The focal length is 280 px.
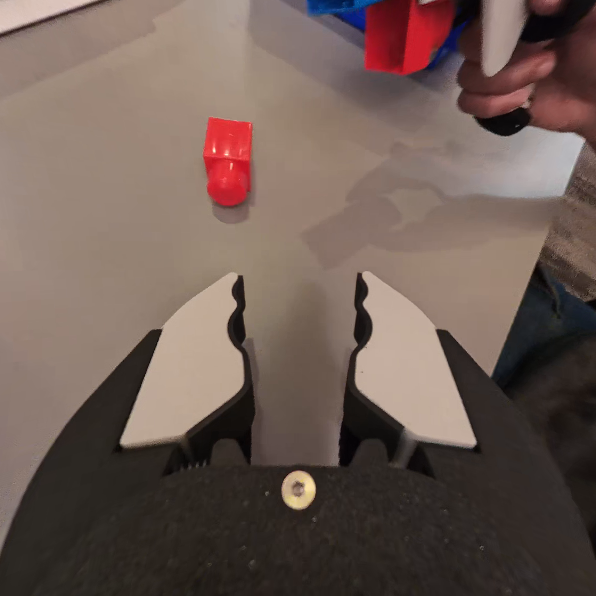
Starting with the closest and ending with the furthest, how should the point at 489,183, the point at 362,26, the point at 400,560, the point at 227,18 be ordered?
the point at 400,560 < the point at 489,183 < the point at 227,18 < the point at 362,26

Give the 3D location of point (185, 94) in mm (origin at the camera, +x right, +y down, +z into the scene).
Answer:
(-101, -183, 251)

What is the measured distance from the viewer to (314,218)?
0.221m

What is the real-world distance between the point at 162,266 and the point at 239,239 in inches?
2.17

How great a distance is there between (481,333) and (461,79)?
18.7 centimetres

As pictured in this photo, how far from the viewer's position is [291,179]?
0.232 metres

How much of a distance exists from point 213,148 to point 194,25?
0.694 ft

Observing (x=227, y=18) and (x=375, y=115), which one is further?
(x=227, y=18)

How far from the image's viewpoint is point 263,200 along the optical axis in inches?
8.67

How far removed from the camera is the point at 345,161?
0.248 metres

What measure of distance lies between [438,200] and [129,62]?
30.7cm

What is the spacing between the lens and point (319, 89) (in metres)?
0.280

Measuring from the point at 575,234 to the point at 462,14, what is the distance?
160.4 centimetres

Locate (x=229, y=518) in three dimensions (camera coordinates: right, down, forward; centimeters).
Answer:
(-1.1, 3.6, 4.6)

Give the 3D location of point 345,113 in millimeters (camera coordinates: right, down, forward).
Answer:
(47, -182, 272)

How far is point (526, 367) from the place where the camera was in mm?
321

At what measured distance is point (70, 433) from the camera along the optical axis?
0.207 feet

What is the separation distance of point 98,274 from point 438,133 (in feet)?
1.069

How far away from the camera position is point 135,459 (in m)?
0.058

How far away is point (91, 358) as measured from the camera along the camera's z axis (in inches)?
6.39

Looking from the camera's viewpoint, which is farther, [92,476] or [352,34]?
[352,34]

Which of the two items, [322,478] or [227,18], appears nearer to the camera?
[322,478]

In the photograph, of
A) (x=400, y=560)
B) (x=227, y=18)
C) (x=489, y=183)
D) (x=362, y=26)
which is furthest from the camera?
(x=362, y=26)
